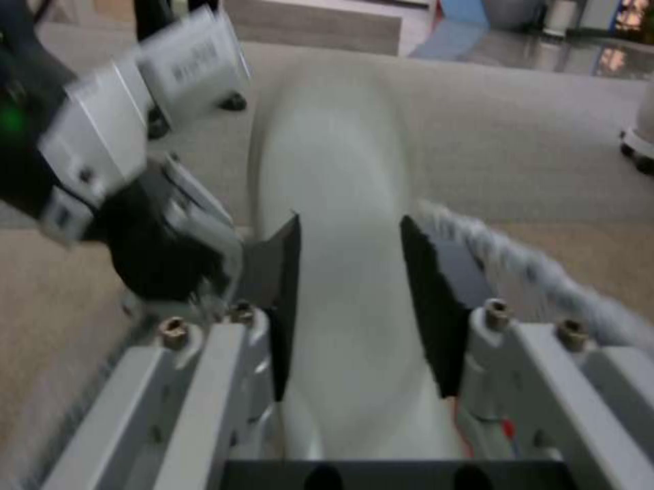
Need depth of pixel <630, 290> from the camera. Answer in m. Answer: Roughly 0.815 m
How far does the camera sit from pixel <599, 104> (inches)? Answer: Roughly 89.1 in
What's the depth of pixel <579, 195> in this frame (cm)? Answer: Roughly 119.5 cm
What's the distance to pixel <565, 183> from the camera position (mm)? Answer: Roughly 1263 mm
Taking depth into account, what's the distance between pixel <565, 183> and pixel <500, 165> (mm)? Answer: Roughly 240 mm
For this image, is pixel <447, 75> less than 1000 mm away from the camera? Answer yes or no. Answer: No
